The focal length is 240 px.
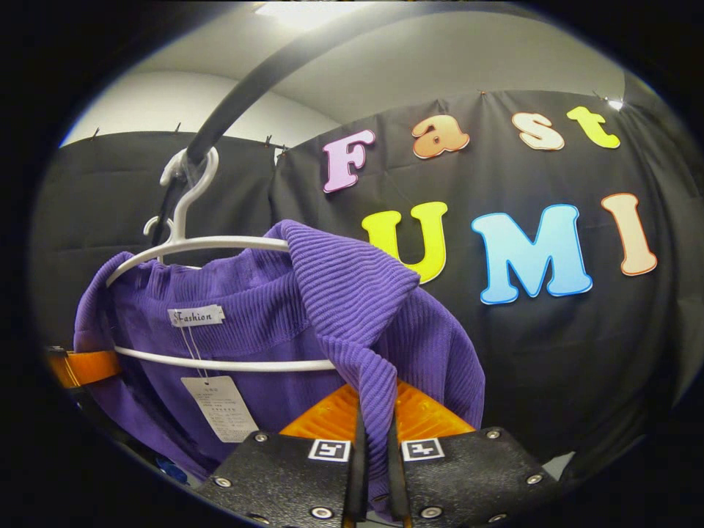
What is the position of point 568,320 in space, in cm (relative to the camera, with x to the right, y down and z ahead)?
(61.7, 18.2, 44.5)

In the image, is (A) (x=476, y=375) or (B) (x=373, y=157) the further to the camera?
(B) (x=373, y=157)

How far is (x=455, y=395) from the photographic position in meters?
0.129

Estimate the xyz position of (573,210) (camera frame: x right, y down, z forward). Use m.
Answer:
(0.677, -0.201, 0.469)

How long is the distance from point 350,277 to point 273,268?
0.066 m

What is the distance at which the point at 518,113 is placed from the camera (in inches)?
22.43

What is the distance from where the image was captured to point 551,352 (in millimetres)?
456

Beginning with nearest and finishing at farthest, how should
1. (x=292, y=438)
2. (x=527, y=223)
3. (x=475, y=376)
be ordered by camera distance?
(x=292, y=438)
(x=475, y=376)
(x=527, y=223)

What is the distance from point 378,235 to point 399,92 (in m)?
2.493

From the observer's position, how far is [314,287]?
0.112 meters

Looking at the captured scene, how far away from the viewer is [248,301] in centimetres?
14.7

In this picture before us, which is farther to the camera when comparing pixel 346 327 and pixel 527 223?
pixel 527 223

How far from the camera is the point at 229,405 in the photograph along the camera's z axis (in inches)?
5.63

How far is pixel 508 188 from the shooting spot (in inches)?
24.35

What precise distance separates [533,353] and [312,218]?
3.485 feet

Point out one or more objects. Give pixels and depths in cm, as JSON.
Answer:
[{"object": "sewn neck label", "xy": [195, 315], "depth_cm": 14.1}, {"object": "paper swing tag", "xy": [220, 408], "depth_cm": 14.1}]

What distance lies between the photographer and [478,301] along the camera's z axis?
0.644 m

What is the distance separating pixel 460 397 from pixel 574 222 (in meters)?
0.731
